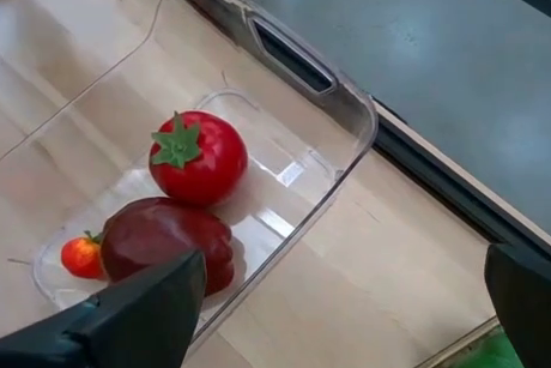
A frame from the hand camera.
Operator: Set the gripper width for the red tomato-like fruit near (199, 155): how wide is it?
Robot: Maybe 0.066 m.
